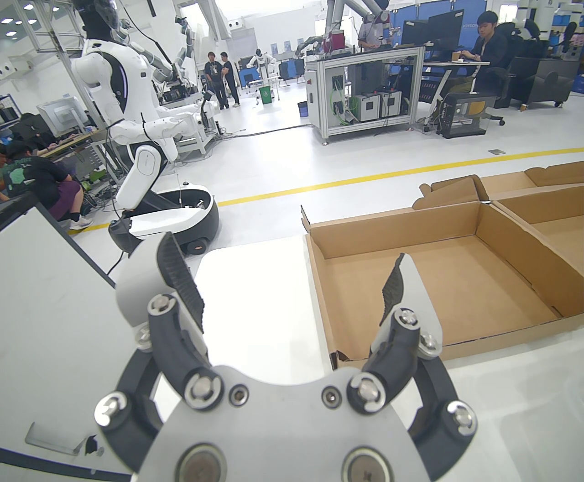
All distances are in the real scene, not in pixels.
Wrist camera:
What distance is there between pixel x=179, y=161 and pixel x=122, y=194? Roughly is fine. around 240 cm
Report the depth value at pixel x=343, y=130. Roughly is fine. around 285 cm
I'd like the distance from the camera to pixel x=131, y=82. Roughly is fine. around 105 cm
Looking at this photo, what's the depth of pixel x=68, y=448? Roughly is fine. around 36 cm
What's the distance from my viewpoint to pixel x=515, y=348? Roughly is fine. around 24 cm
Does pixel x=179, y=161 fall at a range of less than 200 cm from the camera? no
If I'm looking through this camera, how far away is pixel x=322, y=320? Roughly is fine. around 25 cm
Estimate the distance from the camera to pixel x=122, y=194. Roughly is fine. around 138 cm
